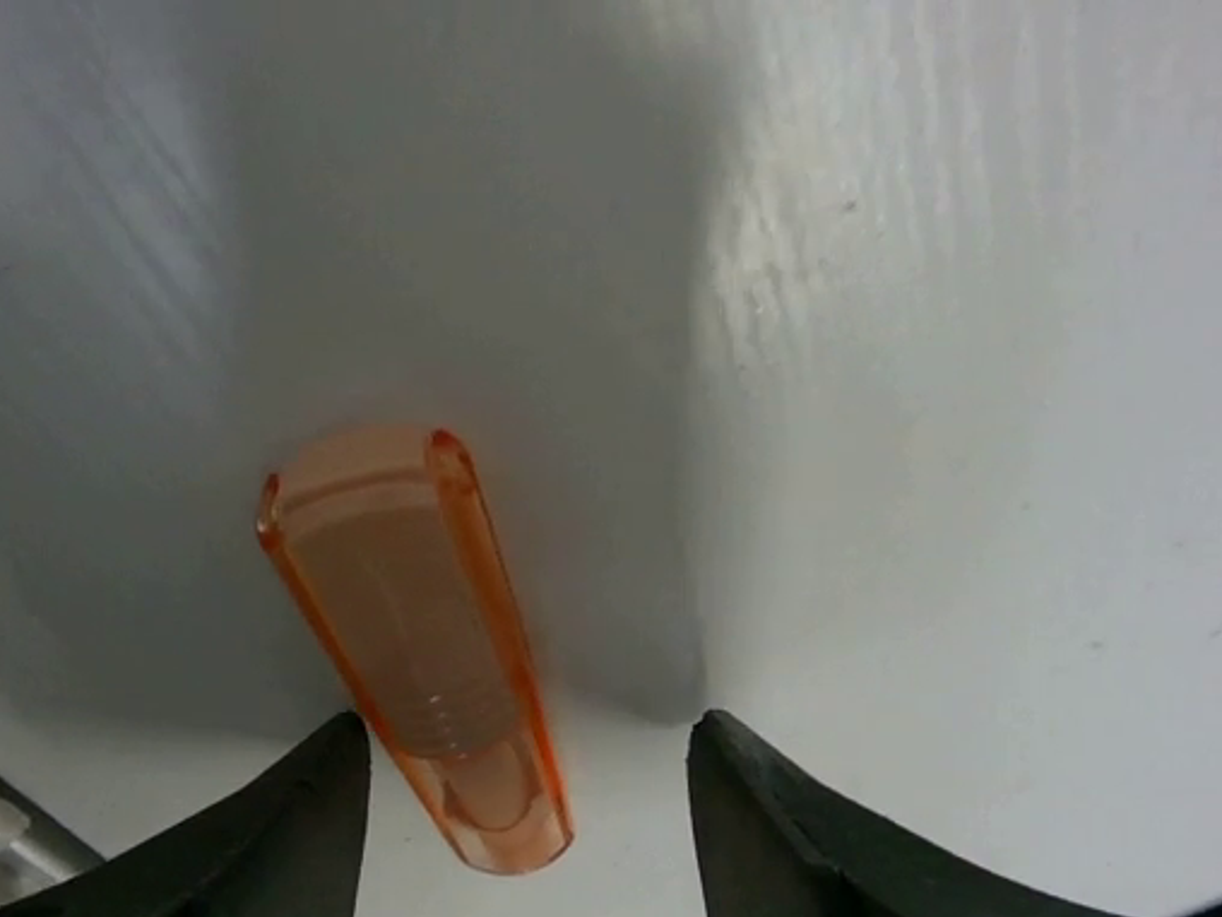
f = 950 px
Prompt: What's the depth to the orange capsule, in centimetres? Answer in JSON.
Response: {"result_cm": 11.3}

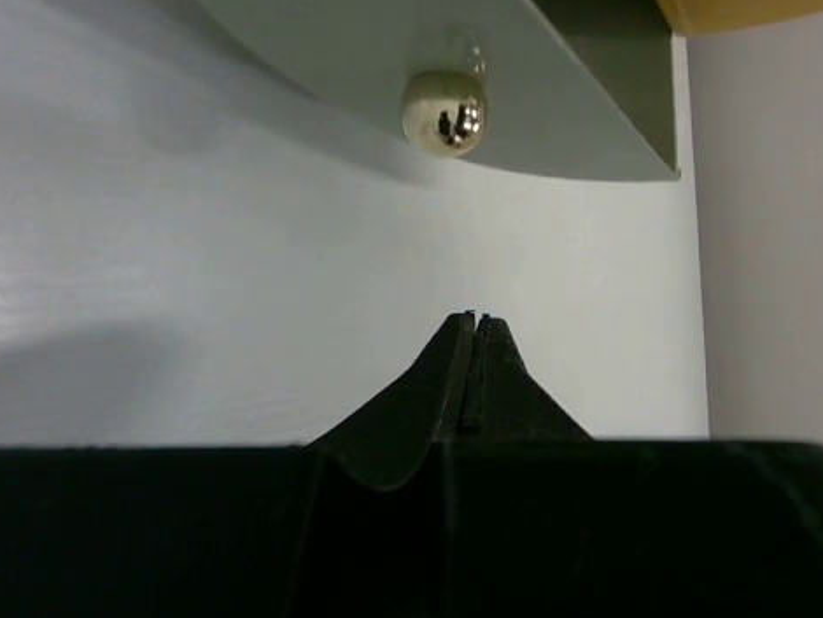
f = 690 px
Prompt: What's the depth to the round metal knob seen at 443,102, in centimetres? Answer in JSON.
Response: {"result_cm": 16.8}

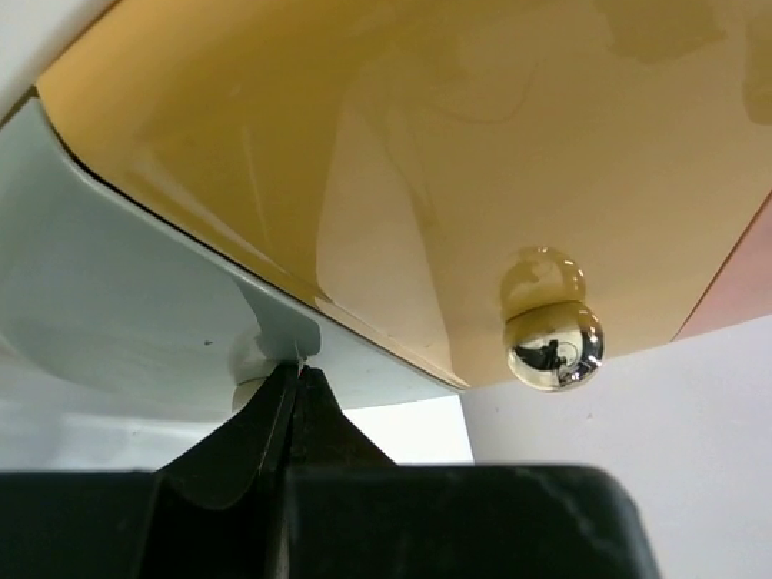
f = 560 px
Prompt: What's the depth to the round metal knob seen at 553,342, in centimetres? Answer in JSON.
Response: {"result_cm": 13.1}

